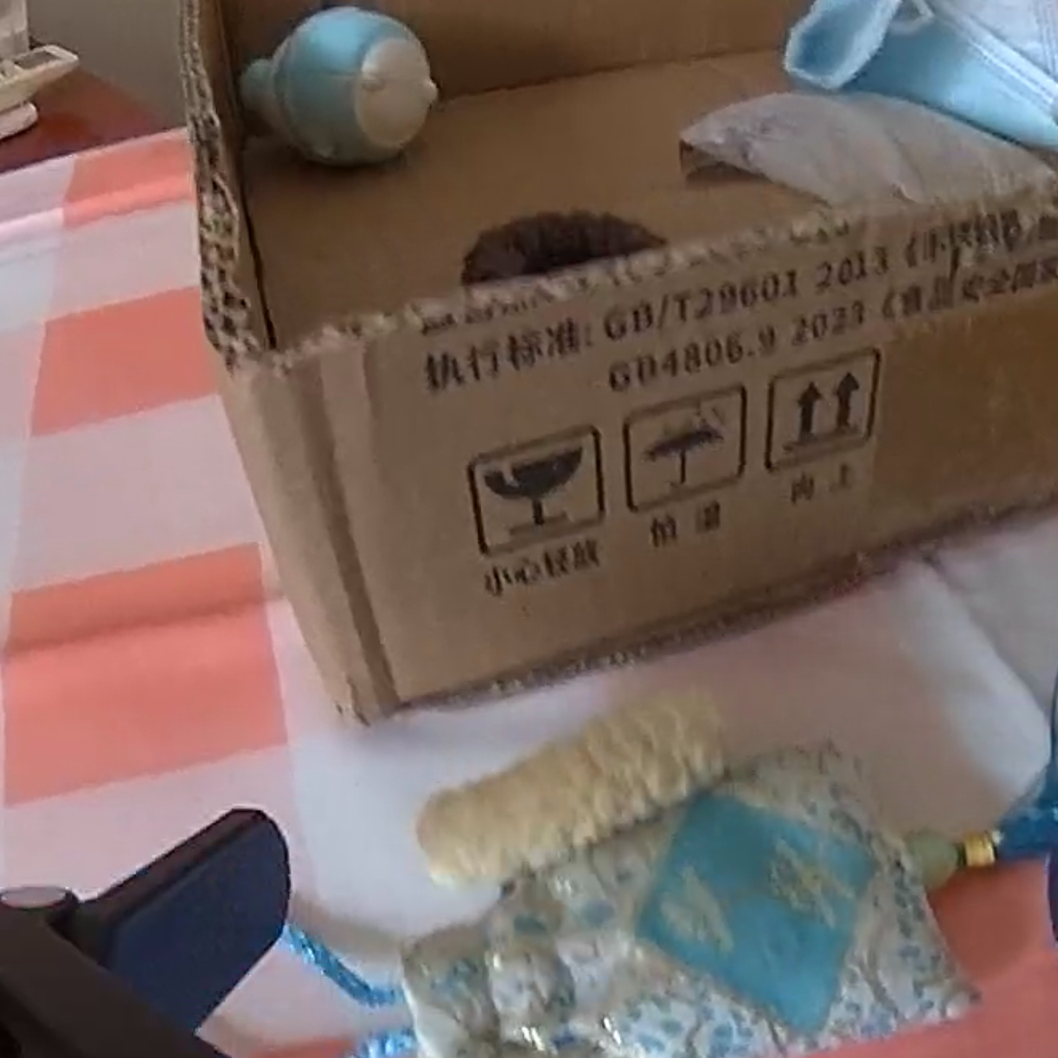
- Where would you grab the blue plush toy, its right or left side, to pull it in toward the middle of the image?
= right
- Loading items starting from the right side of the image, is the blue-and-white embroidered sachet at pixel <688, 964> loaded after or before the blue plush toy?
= before
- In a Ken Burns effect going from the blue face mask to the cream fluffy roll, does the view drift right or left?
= left
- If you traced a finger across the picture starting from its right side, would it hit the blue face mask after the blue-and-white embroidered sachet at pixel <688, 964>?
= no
